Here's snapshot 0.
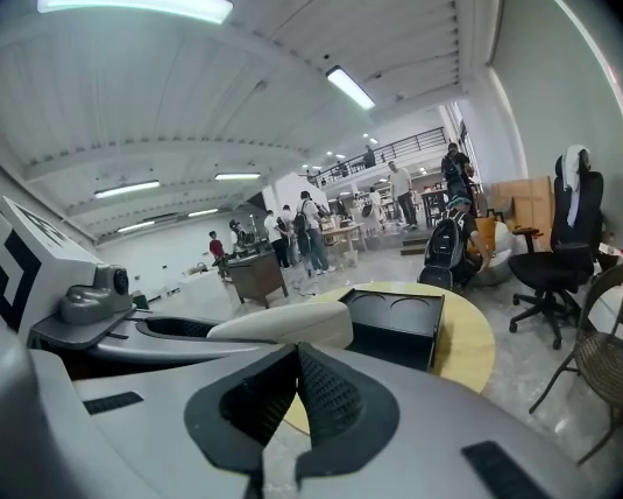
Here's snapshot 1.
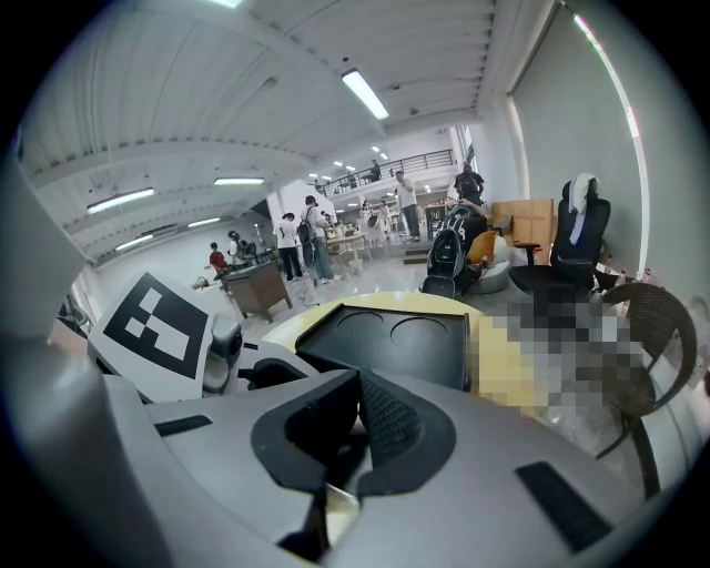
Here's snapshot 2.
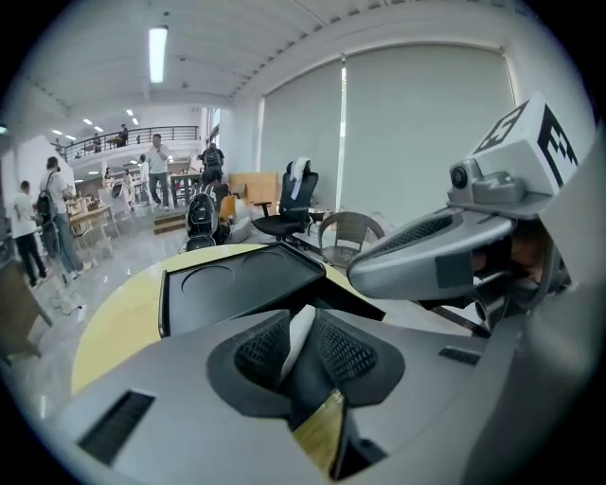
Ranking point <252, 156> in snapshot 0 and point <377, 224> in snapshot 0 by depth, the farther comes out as point <377, 224> in snapshot 0.
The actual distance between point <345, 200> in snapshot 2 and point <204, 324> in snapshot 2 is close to 6 ft.
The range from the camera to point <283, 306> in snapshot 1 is 9 ft.
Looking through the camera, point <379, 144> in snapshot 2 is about 4 ft away.
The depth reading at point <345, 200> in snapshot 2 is 6 ft.
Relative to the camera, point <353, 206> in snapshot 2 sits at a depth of 6 ft.
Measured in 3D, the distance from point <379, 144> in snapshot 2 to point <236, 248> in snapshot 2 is 6 ft.
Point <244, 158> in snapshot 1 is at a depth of 8 ft.
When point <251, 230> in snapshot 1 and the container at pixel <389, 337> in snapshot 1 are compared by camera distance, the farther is point <251, 230> in snapshot 1.
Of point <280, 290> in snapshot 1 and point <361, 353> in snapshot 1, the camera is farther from point <280, 290> in snapshot 1.
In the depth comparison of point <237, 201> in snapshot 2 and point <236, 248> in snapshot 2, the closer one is point <236, 248> in snapshot 2.
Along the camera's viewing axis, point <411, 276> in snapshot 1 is 9 ft out.
